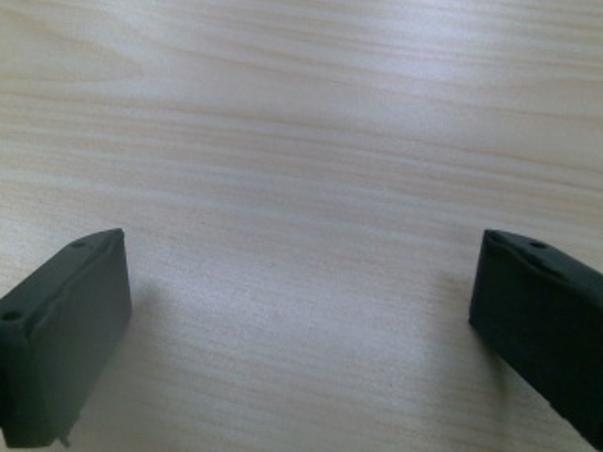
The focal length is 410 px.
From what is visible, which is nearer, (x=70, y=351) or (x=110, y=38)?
(x=70, y=351)

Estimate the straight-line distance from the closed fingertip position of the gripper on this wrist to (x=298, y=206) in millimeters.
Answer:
13

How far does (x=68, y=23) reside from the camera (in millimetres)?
148

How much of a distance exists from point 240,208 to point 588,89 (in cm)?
12.6

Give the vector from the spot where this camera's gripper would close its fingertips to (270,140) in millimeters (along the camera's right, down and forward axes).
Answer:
(-8, -33, 15)

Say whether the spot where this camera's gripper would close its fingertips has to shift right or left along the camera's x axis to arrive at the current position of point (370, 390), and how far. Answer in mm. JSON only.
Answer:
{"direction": "right", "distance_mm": 18}

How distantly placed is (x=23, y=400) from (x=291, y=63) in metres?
0.13

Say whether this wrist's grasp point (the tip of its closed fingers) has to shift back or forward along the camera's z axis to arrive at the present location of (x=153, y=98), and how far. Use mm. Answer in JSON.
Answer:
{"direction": "forward", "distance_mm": 20}

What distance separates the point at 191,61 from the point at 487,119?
102 mm

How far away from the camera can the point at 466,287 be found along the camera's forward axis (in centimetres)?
11.0

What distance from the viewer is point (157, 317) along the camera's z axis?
99 millimetres

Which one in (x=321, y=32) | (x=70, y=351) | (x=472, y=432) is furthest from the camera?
(x=321, y=32)

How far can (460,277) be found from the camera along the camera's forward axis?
0.366 feet

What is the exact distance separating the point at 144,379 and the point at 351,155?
85 millimetres

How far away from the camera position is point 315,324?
0.10 metres

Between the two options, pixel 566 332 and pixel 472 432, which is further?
pixel 472 432

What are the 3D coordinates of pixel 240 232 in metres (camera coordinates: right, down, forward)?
(-0.017, 0.002, 0.112)

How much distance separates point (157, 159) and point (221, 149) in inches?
0.78

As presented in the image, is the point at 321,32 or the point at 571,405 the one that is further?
the point at 321,32

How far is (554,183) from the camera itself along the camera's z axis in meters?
0.13

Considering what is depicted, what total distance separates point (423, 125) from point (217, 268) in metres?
0.08

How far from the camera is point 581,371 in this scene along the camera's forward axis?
6.9 cm

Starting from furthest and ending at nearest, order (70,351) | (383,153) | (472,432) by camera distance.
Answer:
(383,153)
(472,432)
(70,351)

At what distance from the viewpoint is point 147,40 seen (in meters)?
0.15

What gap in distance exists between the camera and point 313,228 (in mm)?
115

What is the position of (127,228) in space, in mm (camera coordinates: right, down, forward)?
(-49, 1, 110)

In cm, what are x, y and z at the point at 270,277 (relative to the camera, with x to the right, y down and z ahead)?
(-0.8, 1.4, 10.7)
